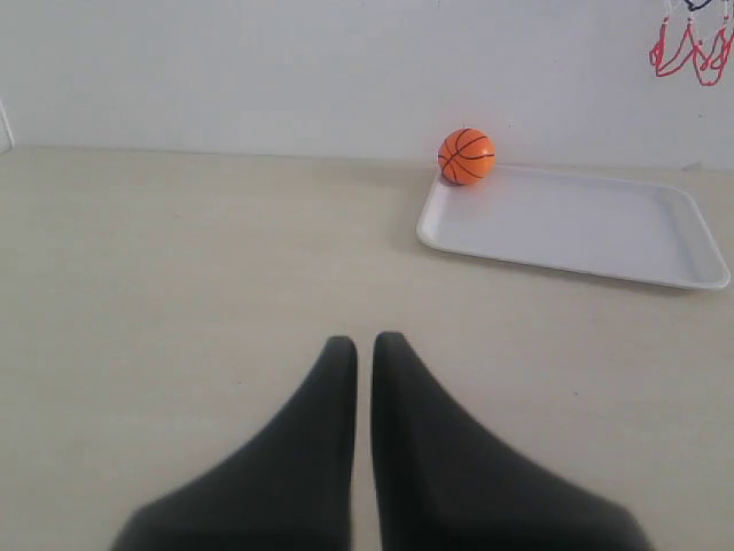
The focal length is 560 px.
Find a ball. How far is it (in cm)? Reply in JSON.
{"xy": [467, 156], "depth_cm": 59.6}
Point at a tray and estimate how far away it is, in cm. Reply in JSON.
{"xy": [574, 224], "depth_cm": 55.5}
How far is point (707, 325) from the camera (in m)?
0.432
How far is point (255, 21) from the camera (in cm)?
59.4
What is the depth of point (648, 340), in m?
0.418
